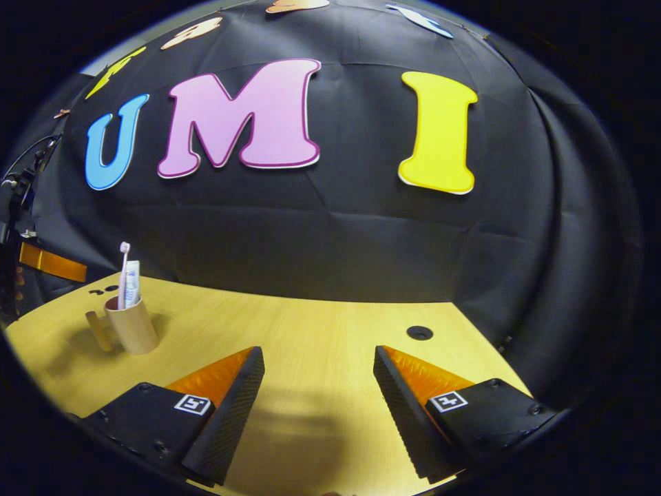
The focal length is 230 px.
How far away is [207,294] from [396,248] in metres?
0.479

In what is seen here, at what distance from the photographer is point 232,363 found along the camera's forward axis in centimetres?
10.7

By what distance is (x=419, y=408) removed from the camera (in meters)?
0.065

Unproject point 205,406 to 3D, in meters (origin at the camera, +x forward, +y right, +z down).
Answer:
(0.055, -0.048, 0.072)

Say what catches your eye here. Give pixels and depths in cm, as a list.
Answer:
- flat yellow wooden desk (314, 331): 39.6 cm
- dark black cloth wall (355, 234): 45.8 cm

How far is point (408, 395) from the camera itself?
0.077m

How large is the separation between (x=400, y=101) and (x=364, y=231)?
0.331m

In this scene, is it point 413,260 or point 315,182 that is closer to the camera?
point 315,182

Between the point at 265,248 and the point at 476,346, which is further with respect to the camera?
the point at 265,248

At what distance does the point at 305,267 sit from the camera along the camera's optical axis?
1.614 ft

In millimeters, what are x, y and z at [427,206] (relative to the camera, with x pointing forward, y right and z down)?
(427, 204, -99)

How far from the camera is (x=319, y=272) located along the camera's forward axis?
0.496m

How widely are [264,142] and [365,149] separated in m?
0.199

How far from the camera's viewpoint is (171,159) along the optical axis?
37.6cm

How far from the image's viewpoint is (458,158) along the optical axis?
37.5 cm

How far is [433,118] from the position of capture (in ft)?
1.148

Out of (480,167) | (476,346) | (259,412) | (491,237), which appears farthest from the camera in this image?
(491,237)

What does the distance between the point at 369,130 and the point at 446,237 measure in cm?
30.2
